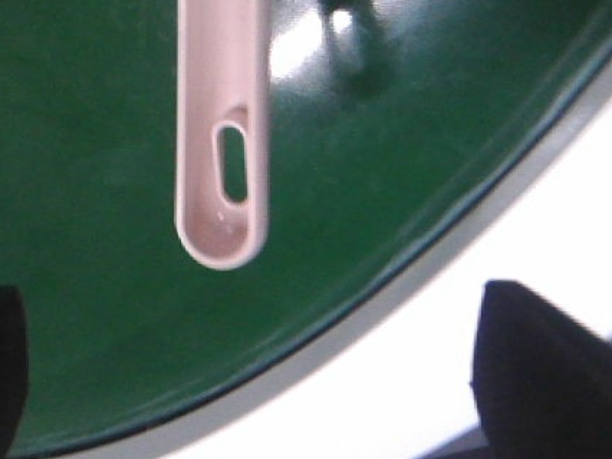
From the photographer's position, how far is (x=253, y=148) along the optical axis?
229mm

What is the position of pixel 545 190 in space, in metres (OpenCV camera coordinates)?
(0.084, -0.014, 0.259)

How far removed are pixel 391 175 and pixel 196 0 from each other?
0.129 meters

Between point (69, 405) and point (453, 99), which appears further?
point (69, 405)

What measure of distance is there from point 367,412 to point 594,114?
16.4 centimetres

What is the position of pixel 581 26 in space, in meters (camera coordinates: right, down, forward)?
(0.099, -0.074, 0.261)

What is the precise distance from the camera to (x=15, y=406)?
0.366 ft

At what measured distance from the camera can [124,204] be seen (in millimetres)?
372

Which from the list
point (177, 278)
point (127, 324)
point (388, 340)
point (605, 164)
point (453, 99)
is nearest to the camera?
point (605, 164)

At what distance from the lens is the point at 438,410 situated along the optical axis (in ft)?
1.054

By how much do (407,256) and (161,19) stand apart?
0.156m

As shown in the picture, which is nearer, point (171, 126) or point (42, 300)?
point (171, 126)

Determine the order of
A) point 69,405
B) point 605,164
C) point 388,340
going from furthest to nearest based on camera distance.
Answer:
point 69,405 → point 388,340 → point 605,164

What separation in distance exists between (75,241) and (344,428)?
177 millimetres

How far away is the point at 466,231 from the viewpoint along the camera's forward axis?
0.964 ft

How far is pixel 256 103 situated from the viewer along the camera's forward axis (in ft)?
0.743

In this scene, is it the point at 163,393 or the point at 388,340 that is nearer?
the point at 388,340

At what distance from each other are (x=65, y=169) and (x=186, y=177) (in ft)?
0.523

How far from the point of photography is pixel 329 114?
1.017ft

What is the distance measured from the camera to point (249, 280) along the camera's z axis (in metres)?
0.371

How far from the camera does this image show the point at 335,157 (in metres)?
0.320

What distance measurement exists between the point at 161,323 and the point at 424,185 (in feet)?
0.584

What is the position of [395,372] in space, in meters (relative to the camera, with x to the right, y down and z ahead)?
(0.038, 0.061, 0.319)
